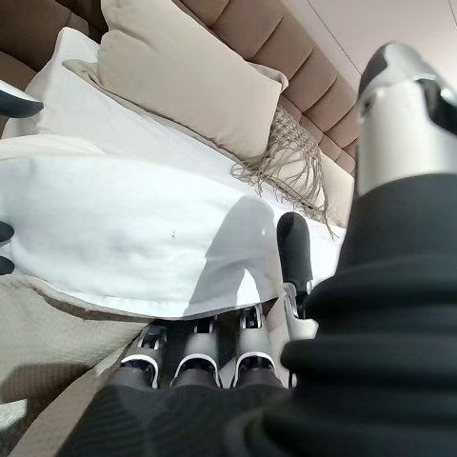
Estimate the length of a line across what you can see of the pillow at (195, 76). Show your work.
True size ≈ 54.1 cm
Opposite edges: (109, 30), (271, 117)
Size in pixels = sqrt((271 - 109)^2 + (117 - 30)^2) = 184 px
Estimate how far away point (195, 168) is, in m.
0.745
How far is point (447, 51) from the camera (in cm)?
135.9
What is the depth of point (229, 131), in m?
0.898
